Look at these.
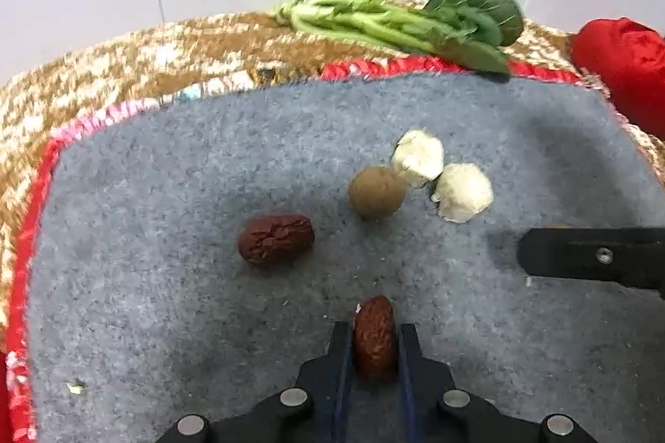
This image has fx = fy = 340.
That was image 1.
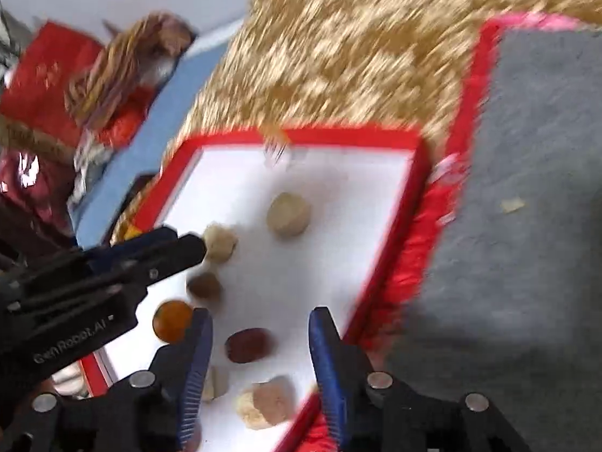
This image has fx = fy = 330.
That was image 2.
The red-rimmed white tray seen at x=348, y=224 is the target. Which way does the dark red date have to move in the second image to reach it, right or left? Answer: Right.
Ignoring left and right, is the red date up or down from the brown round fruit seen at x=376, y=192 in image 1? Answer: Down.
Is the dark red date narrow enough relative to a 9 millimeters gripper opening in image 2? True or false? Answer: False.
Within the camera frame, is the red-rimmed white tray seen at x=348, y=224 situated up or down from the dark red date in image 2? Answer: Up.
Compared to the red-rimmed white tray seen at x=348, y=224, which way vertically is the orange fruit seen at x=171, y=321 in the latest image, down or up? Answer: Down.
